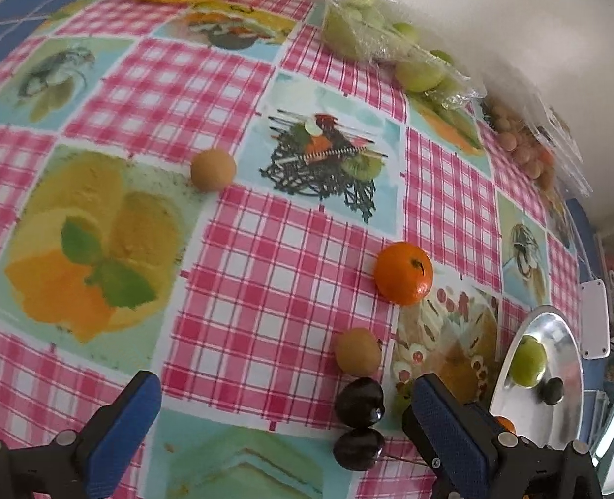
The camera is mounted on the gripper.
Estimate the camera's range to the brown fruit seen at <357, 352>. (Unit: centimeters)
Around 14.8 cm.

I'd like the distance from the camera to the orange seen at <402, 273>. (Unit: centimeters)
Around 16.6 cm.

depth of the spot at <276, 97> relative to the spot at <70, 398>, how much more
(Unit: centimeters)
11.0 cm.

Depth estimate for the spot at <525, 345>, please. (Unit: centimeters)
Close to 19.3 cm.

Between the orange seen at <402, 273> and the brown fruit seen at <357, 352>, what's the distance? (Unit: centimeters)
Close to 5.1 cm.

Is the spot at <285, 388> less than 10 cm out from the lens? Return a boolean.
False

